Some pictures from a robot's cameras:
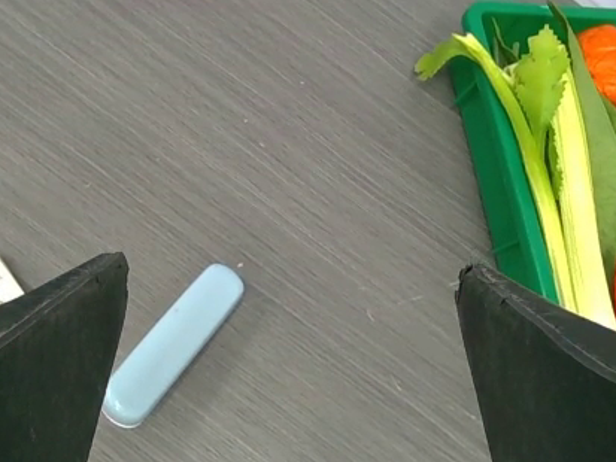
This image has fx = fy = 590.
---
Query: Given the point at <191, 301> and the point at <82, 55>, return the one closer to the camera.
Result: the point at <191, 301>
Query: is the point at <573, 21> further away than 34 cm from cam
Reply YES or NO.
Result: YES
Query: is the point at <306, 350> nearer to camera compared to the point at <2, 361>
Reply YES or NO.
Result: NO
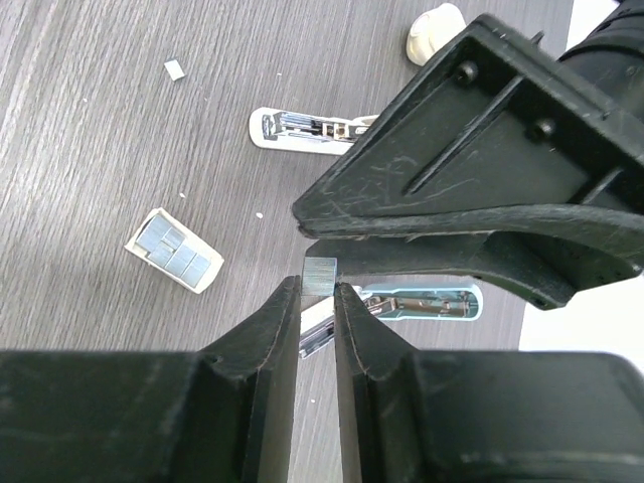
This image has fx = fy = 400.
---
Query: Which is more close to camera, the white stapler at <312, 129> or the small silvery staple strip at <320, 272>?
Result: the small silvery staple strip
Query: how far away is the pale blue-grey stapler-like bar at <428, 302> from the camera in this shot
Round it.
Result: 33 cm
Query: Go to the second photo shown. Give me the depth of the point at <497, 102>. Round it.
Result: 12 cm
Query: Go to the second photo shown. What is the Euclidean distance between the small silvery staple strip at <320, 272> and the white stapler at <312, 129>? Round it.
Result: 19 cm
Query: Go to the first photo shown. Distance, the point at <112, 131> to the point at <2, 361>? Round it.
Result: 33 cm
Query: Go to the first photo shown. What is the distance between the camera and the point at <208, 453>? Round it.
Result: 35 cm
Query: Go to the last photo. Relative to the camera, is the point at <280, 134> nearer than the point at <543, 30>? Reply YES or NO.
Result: YES
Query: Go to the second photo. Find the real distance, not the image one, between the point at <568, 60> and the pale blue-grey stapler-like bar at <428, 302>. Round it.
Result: 21 cm
